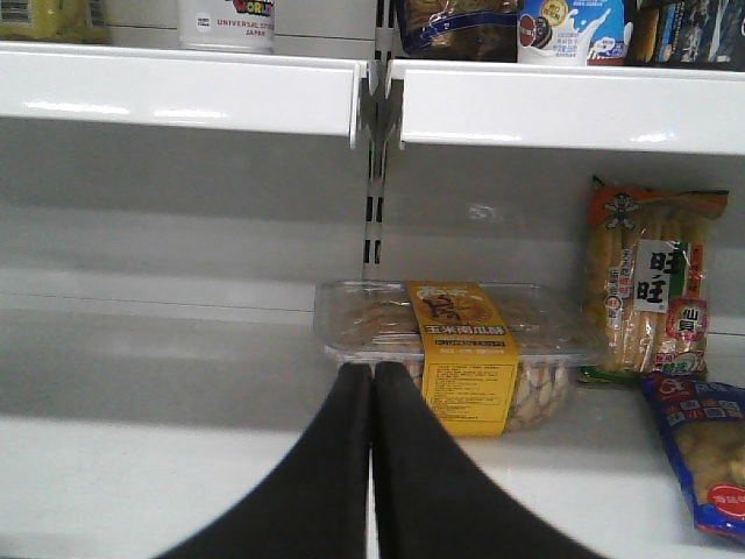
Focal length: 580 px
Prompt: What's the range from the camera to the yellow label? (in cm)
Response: 43.6 centimeters.

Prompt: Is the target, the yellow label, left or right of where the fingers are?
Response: Right.

